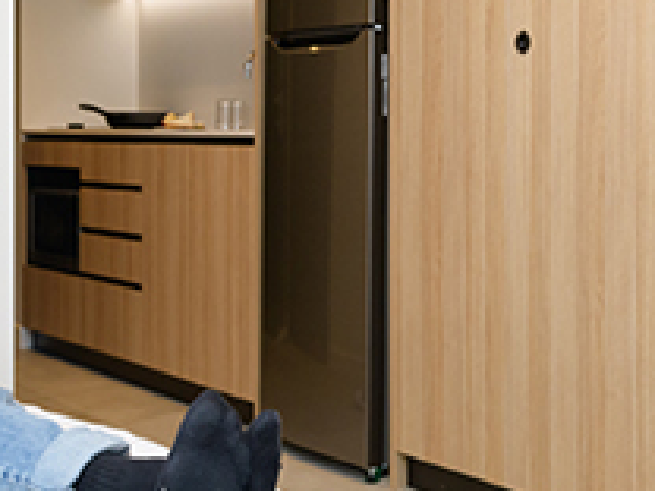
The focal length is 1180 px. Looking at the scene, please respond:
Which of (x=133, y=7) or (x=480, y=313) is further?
(x=133, y=7)

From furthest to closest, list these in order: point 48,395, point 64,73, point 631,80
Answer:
point 64,73, point 48,395, point 631,80

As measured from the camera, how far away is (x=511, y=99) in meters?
2.54

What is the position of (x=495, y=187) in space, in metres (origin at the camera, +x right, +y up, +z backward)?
(0.37, 0.13, -2.59)

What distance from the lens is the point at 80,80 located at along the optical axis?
481 centimetres

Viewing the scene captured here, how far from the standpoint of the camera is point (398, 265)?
2.88 meters

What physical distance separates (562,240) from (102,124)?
2.88 m

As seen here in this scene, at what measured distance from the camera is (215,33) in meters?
4.43

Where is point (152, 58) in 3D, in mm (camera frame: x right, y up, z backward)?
(-710, 768, -4862)

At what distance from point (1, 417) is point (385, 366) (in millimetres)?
1803

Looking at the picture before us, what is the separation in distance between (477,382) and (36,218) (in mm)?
2519

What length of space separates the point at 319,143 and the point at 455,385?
0.76 m

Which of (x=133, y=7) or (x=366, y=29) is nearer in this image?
(x=366, y=29)

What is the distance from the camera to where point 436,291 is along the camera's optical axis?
277 centimetres

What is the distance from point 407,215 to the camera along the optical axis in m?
2.84

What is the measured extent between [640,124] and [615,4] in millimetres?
247

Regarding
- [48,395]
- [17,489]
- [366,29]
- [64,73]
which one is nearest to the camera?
[17,489]

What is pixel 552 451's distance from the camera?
249 centimetres

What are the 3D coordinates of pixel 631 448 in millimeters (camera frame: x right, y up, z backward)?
(601, -400, -2312)

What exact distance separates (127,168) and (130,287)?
41cm

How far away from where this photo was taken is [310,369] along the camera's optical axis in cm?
320

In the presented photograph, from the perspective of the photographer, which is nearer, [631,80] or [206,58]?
[631,80]

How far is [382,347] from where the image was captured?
3.02 meters
